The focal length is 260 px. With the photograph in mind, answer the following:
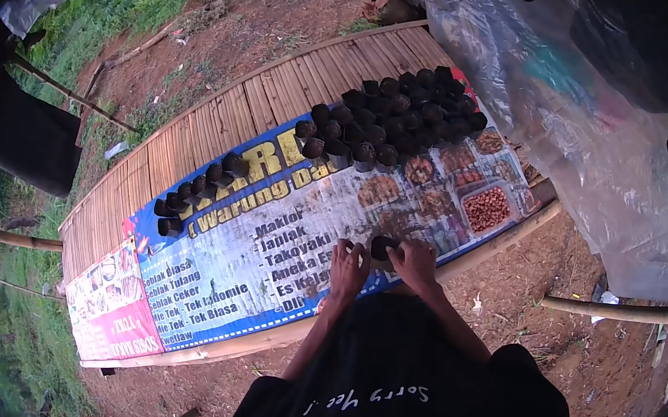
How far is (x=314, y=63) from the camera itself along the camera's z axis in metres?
0.807

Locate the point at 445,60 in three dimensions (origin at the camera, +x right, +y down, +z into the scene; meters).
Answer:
(0.398, -0.534, 0.748)

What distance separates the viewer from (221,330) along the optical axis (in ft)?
2.241

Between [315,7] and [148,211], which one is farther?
[315,7]

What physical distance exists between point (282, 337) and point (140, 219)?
2.363 feet

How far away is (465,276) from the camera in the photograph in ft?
4.302

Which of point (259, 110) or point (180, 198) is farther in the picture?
point (259, 110)

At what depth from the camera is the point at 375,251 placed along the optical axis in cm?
58.9

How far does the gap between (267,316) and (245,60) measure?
7.750ft

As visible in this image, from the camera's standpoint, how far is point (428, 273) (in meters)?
0.494

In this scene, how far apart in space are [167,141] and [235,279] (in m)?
0.632

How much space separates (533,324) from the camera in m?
1.252

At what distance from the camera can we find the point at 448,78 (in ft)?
2.168

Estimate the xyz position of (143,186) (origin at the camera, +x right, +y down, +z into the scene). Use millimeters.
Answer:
(-778, -94, 834)

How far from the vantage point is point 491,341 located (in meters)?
1.240

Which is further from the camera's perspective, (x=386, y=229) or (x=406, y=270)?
(x=386, y=229)

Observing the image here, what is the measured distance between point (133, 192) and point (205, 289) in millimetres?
557

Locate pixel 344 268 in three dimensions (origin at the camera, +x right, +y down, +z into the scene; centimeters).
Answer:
(2.2, 12.7, 53.7)

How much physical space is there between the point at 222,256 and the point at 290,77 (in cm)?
63.8

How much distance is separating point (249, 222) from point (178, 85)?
256.0 centimetres

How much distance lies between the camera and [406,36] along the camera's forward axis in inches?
31.01

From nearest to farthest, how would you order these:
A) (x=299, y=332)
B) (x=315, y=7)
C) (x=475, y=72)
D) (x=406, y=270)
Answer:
(x=406, y=270) → (x=299, y=332) → (x=475, y=72) → (x=315, y=7)

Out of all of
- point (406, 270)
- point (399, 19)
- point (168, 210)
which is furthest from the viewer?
point (399, 19)
